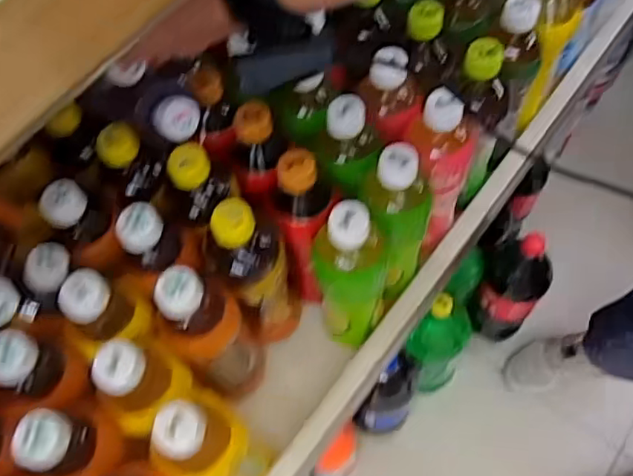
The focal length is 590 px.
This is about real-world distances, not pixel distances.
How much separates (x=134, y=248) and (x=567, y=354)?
81.7cm

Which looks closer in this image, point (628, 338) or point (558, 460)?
point (628, 338)

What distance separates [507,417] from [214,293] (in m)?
0.76

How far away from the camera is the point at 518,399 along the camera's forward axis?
3.406 feet

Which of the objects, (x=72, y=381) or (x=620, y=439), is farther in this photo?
(x=620, y=439)

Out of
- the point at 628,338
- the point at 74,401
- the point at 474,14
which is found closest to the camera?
the point at 74,401

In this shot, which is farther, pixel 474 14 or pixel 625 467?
pixel 625 467

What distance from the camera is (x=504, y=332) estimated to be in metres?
1.08

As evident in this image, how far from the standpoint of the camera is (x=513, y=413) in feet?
3.43

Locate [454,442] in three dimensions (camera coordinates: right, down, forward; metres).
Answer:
(0.250, 0.371, 1.065)

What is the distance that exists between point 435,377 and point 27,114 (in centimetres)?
89.1

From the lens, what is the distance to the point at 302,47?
1.256 feet

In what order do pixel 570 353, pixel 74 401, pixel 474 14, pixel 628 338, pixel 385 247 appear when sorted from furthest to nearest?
pixel 570 353 > pixel 628 338 > pixel 474 14 > pixel 385 247 > pixel 74 401

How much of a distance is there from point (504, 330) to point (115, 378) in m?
0.84

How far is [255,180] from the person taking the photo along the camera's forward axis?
519 millimetres

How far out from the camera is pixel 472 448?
1.06 metres

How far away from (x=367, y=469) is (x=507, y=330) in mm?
356

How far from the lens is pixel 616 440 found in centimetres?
101.3

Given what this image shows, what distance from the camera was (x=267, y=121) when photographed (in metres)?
0.49

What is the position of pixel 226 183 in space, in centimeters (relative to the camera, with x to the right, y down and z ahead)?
(-7.8, -4.7, 51.0)

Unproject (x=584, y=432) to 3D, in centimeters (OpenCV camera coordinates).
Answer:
(46.6, 33.8, 102.3)

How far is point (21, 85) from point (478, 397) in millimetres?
946

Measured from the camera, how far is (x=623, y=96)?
4.379 feet
